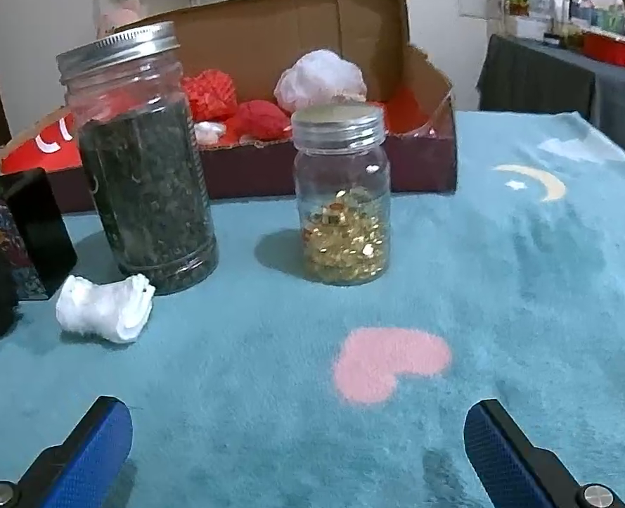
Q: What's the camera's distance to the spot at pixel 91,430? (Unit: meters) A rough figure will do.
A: Depth: 0.09m.
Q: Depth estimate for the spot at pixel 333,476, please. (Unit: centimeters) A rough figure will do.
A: Roughly 12cm from the viewpoint.
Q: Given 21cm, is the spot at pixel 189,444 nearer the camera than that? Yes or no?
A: yes
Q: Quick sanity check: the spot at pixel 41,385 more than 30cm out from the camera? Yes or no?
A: no
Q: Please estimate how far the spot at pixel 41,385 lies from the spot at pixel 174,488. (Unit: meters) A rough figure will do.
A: They're about 0.09m apart.
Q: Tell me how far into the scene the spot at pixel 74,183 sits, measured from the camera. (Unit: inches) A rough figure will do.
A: 11in from the camera.
